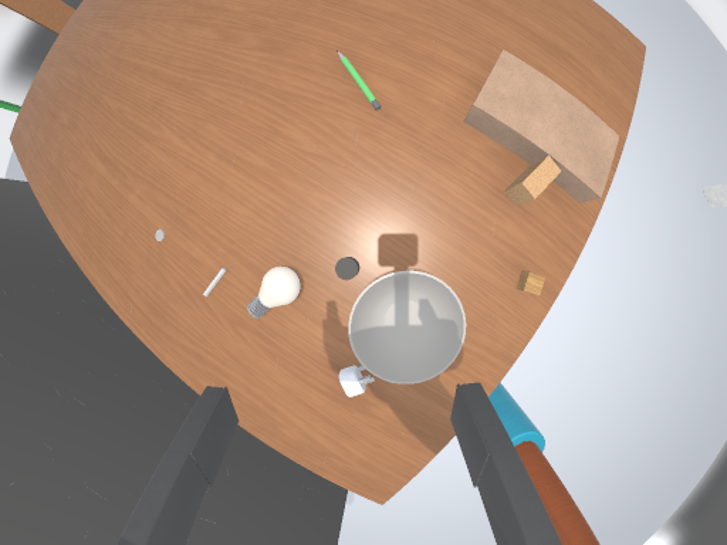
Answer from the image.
The camera sees the cap at (x=347, y=267) at a depth of 376 mm.
The bulb at (x=274, y=291) lies at roughly 361 mm from the camera.
Relative to the camera, the surface at (x=29, y=293) sits at a depth of 423 mm.
